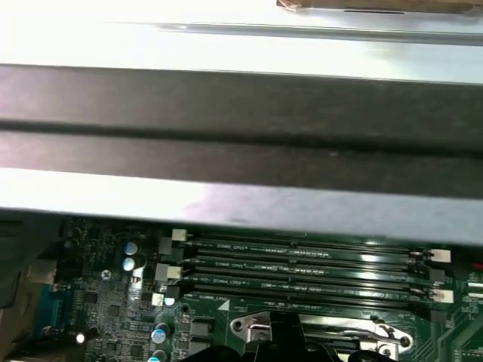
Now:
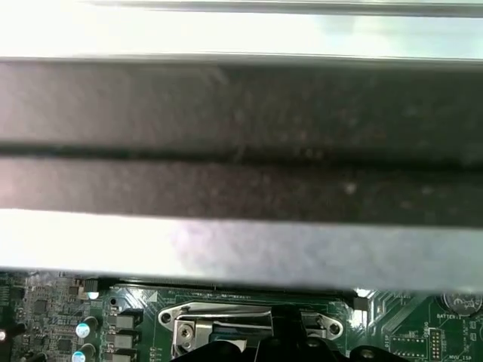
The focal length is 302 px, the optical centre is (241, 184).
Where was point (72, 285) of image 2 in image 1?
[146, 291]
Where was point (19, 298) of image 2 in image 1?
[93, 302]
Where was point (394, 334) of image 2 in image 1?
[463, 349]
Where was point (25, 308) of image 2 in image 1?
[98, 312]
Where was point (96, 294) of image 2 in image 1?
[172, 301]
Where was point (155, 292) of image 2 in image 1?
[227, 300]
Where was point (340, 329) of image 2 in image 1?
[410, 342]
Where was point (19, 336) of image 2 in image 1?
[92, 340]
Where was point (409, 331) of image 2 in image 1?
[478, 346]
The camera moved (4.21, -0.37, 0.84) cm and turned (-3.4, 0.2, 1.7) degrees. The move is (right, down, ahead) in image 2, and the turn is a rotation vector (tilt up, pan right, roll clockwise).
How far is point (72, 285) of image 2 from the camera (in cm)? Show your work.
Same point in image 1: (146, 291)
Lens distortion: small
With the camera's turn undone = (146, 291) rotated by (3.4, -0.2, -1.7) degrees = (150, 274)
Parallax in x = 150 - 72 = 78 px
Pixels from centre = 150 - 241 = -91 px
Depth = (focal length * move right - pixels from centre * move ahead) / parallax = (302 * 4.21 - (-91) * 0.84) / 78 = (1271.42 - (-76.44)) / 78 = 1347.86 / 78 = 17.3 cm
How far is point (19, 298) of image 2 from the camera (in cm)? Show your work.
Same point in image 1: (93, 302)
Lens distortion: small
With the camera's turn undone = (93, 302) rotated by (3.4, -0.2, -1.7) degrees = (98, 286)
Parallax in x = 98 - 19 = 79 px
Pixels from centre = 98 - 241 = -143 px
Depth = (focal length * move right - pixels from centre * move ahead) / parallax = (302 * 4.21 - (-143) * 0.84) / 79 = (1271.42 - (-120.12)) / 79 = 1391.54 / 79 = 17.6 cm
